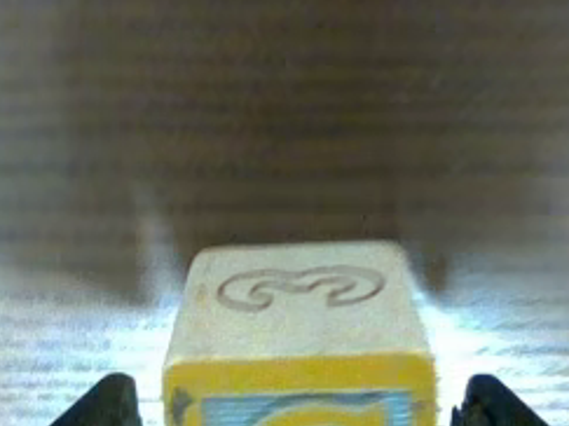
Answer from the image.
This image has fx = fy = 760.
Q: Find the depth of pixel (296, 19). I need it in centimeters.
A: Approximately 9.8 cm.
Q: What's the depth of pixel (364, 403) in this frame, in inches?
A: 3.2 in from the camera.
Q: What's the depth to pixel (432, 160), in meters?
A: The camera is 0.105 m from pixel (432, 160).
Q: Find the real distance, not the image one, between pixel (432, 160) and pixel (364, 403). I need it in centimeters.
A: My estimate is 3.7 cm.
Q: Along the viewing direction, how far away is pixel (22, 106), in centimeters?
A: Depth: 10.2 cm.
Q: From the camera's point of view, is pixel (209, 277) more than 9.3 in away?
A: No.
